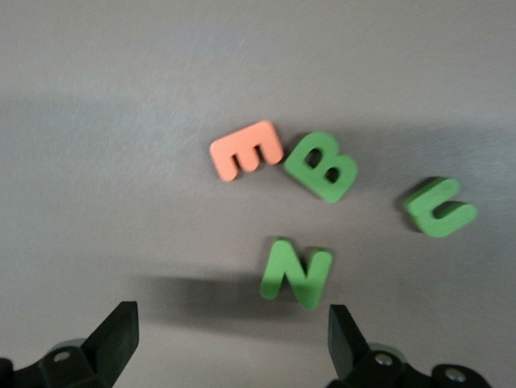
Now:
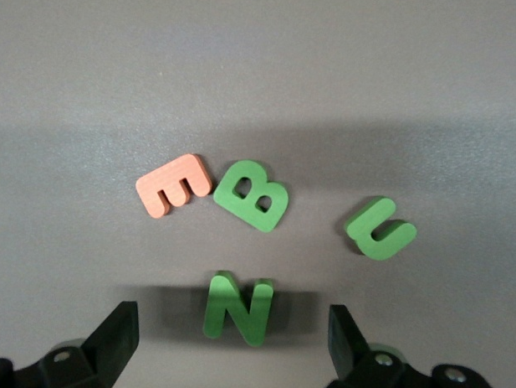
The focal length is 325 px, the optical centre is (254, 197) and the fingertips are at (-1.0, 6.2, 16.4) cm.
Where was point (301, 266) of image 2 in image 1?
[359, 238]
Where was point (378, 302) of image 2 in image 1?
[427, 278]
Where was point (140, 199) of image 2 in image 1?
[213, 161]
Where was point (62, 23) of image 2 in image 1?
out of view
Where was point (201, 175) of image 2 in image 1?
[274, 143]
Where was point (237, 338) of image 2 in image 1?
[291, 301]
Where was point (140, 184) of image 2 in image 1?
[214, 147]
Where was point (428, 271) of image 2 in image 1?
[480, 252]
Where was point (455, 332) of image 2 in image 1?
[497, 313]
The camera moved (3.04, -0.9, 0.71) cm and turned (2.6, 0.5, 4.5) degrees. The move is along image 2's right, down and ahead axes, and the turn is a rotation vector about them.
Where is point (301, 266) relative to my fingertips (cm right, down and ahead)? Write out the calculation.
Same point in image 1: (359, 238)
Lens distortion: small
Corrected for the turn = (359, 238) rotated by (-2.6, -0.5, -4.5) degrees = (360, 245)
Parallax in x = 360 - 301 = 59 px
Pixels from centre = 360 - 254 = 106 px
Depth = (focal length * move right - pixels from centre * move ahead) / parallax = (325 * 3.04 - 106 * 0.71) / 59 = (988 - 75.26) / 59 = 912.74 / 59 = 15.5 cm
Right of the camera = (x - centre x) * depth / focal length = (301 - 254) * 15.5 / 325 = 2.2 cm
Down from the camera = (y - centre y) * depth / focal length = (266 - 197) * 15.5 / 325 = 3.3 cm
From the fingertips = (right, down, depth) - fingertips = (2.2, 3.3, 15.5) - (-1.0, 6.2, 16.4) = (3.2, -2.9, -0.9) cm
If I closed now, would that point be between the fingertips? no
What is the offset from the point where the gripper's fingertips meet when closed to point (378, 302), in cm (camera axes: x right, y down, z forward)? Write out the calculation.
Same point in image 1: (427, 278)
Lens distortion: small
Corrected for the turn = (427, 278) rotated by (-2.6, -0.5, -4.5) degrees = (432, 280)
Parallax in x = 432 - 378 = 54 px
Pixels from centre = 432 - 254 = 178 px
Depth = (focal length * move right - pixels from centre * move ahead) / parallax = (325 * 3.04 - 178 * 0.71) / 54 = (988 - 126.38) / 54 = 861.62 / 54 = 16.0 cm
Right of the camera = (x - centre x) * depth / focal length = (378 - 254) * 16.0 / 325 = 6.1 cm
Down from the camera = (y - centre y) * depth / focal length = (302 - 197) * 16.0 / 325 = 5.2 cm
From the fingertips = (right, down, depth) - fingertips = (6.1, 5.2, 16.0) - (-1.0, 6.2, 16.4) = (7.1, -1.0, -0.4) cm
If I closed now, would that point be between the fingertips? no
